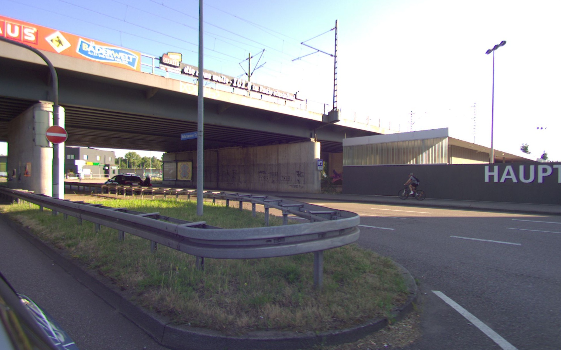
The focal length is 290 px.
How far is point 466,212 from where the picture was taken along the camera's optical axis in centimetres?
1442

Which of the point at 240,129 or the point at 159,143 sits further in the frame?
the point at 159,143

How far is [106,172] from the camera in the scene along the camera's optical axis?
255ft

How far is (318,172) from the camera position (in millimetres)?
27318

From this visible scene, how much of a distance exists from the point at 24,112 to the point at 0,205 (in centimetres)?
498

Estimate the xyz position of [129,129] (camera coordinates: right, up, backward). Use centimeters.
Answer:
(-1198, 352, -2383)

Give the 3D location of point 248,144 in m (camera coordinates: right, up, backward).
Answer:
(-3.33, 3.42, -34.94)

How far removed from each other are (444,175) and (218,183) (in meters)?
24.4

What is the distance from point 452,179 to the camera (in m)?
20.2

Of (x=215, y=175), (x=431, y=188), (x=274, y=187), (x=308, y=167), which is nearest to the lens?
(x=431, y=188)

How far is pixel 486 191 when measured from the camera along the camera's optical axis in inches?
743

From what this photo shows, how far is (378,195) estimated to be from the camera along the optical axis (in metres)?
23.7

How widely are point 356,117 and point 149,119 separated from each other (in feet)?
64.3

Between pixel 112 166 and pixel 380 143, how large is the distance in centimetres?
7565

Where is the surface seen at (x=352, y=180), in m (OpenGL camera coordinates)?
(6.55, -0.54, -25.14)

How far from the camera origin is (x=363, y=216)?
1210 centimetres

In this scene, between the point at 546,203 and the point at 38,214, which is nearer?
the point at 38,214

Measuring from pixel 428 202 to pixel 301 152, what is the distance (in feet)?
40.9

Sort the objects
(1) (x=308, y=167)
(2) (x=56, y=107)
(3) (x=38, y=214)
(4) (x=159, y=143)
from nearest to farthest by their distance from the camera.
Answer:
1. (3) (x=38, y=214)
2. (2) (x=56, y=107)
3. (1) (x=308, y=167)
4. (4) (x=159, y=143)

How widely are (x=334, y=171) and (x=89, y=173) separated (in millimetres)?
63194

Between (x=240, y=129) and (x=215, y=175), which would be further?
(x=215, y=175)

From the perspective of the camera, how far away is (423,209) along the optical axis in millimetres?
15574

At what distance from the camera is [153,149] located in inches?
1563
